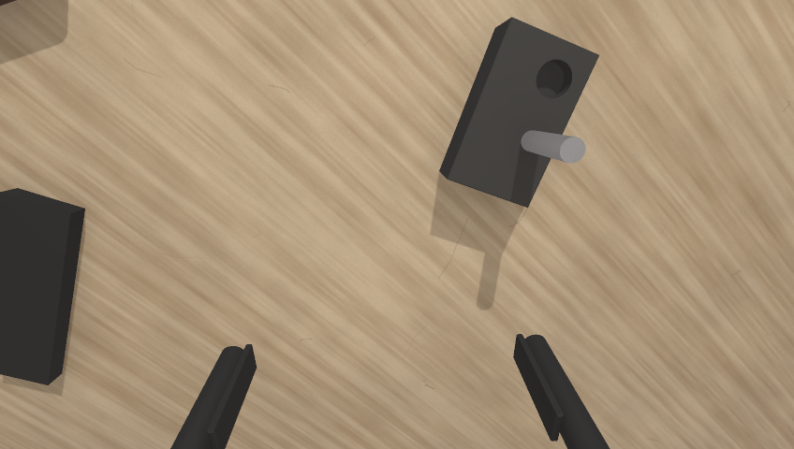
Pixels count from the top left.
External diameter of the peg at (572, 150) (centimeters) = 1
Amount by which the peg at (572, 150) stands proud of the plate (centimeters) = 4
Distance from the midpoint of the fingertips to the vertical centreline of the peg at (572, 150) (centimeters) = 9
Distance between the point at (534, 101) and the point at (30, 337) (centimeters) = 29
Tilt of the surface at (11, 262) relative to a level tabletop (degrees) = 0
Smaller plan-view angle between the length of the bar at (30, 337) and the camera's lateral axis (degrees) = 70
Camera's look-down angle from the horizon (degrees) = 72
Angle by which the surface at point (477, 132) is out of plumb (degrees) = 90
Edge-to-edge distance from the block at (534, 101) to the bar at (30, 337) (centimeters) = 18
